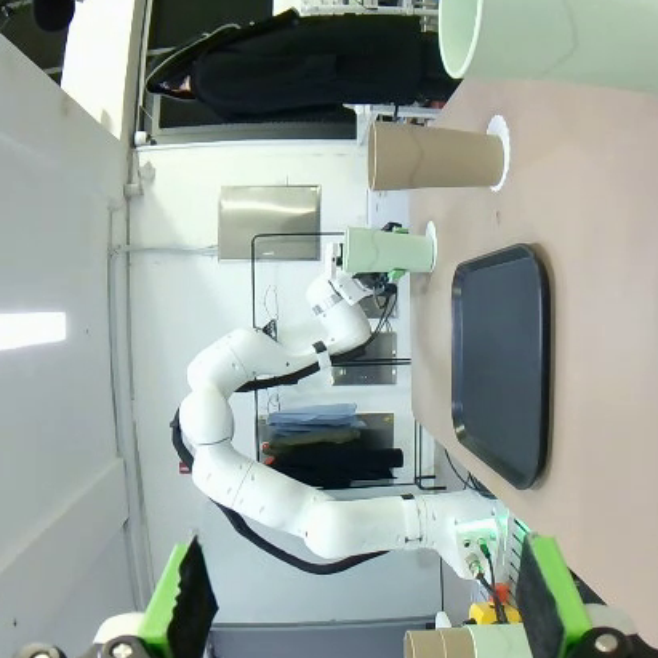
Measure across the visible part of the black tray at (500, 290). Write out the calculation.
Physical size ≈ 26.2 cm
Edges: (501, 252), (501, 474)
Size in pixels = 474 − 252 = 222 px
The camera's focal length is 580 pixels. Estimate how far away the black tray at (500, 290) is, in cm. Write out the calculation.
Distance from the camera = focal length × physical size ÷ size in pixels = 580 × 26.2 ÷ 222 = 68.5 cm
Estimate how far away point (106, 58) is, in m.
3.60
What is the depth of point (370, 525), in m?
1.06
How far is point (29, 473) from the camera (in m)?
2.64
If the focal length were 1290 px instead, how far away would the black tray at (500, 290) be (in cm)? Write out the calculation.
Distance from the camera = focal length × physical size ÷ size in pixels = 1290 × 26.2 ÷ 222 = 152.2 cm
